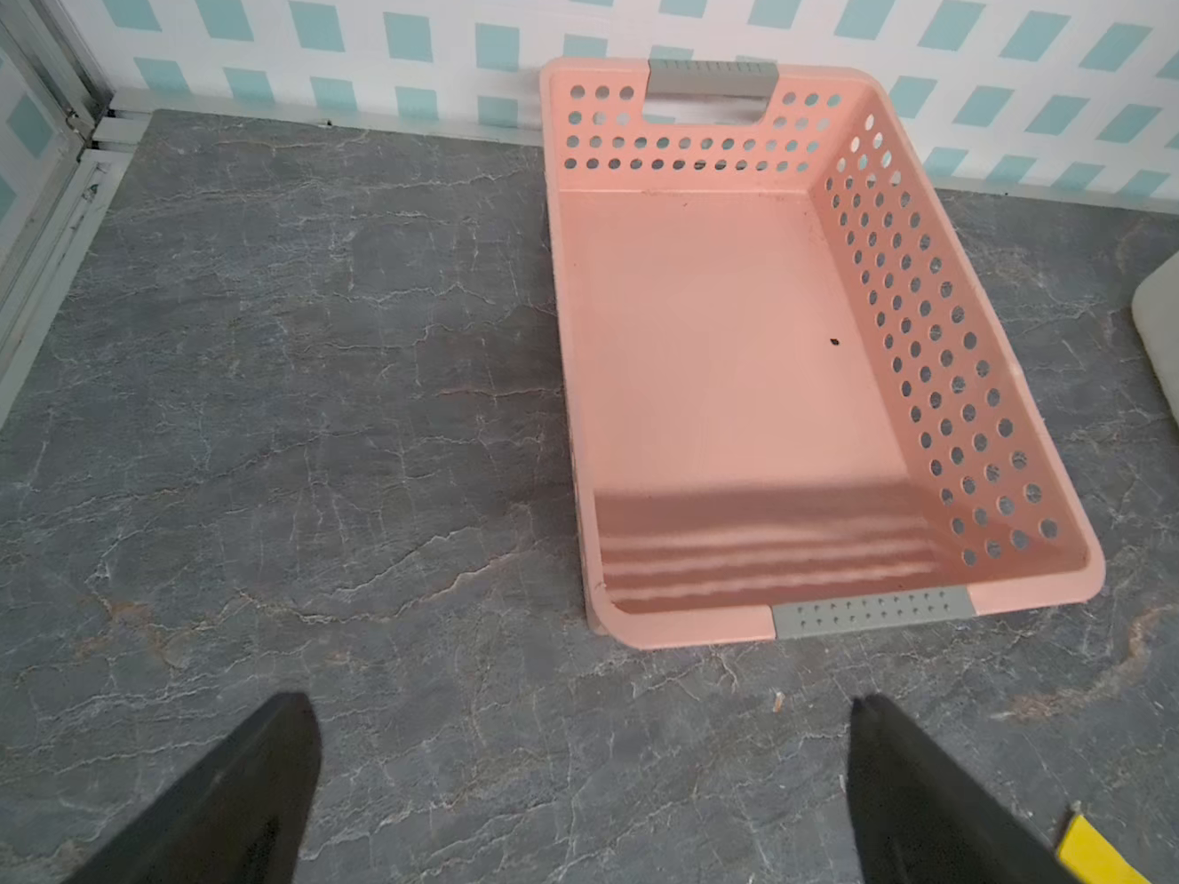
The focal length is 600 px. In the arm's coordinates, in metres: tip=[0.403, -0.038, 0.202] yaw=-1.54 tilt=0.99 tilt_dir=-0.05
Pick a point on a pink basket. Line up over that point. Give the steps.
Pink basket: at (818, 473)
Spot straight below the gripper: (524, 751)
Gap right in the image ~ 0.159 m
Gap up in the image ~ 0.124 m
Image right, in the arm's axes = (cos(yaw), sin(yaw)) = (cos(-1.54), sin(-1.54)) = (0.031, -1.000)
Image up, in the arm's axes = (-sin(yaw), cos(yaw)) = (1.000, 0.031)
Move = gap right * image right + gap up * image up = 0.159 * (0.031, -1.000) + 0.124 * (1.000, 0.031) = (0.129, -0.155) m
Target = tip + move = (0.403, -0.038) + (0.129, -0.155) = (0.532, -0.193) m
Distance to move = sqrt(0.129**2 + (-0.155)**2) = 0.202 m
Lined up before moving (within 0.02 m)? 0.202 >= 0.02, so no
